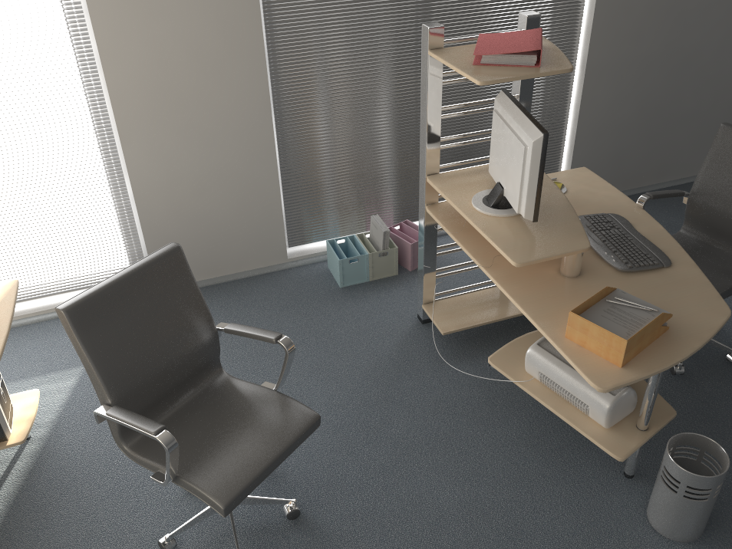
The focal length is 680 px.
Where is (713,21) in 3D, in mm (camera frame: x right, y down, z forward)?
(2239, -1635, 4393)

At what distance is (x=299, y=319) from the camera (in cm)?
378

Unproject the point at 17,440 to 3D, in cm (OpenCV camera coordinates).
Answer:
(-149, 71, 290)

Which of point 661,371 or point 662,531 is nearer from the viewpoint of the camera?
point 661,371

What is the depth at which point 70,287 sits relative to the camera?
153 inches

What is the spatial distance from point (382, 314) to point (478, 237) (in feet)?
3.10

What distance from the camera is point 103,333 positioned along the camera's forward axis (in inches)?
87.6

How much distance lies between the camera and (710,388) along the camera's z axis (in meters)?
3.23

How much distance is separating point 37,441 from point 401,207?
2.46 meters

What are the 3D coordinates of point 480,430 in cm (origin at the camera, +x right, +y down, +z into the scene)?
(51, 70, 305)

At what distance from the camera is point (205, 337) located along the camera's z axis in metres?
2.52

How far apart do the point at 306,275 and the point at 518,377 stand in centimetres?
165

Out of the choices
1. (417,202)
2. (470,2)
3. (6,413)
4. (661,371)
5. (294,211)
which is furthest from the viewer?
(417,202)

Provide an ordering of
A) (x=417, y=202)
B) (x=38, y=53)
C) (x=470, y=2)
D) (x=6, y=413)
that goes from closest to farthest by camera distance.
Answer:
(x=6, y=413)
(x=38, y=53)
(x=470, y=2)
(x=417, y=202)

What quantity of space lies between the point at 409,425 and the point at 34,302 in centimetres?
231

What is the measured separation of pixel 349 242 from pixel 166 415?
6.18 feet

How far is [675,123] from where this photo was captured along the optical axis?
186 inches

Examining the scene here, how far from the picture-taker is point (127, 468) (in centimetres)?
292

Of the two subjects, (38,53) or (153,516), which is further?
(38,53)

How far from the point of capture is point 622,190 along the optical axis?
4.89 m

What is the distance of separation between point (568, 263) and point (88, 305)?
179cm

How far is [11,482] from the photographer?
9.45 feet

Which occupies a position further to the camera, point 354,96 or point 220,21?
point 354,96
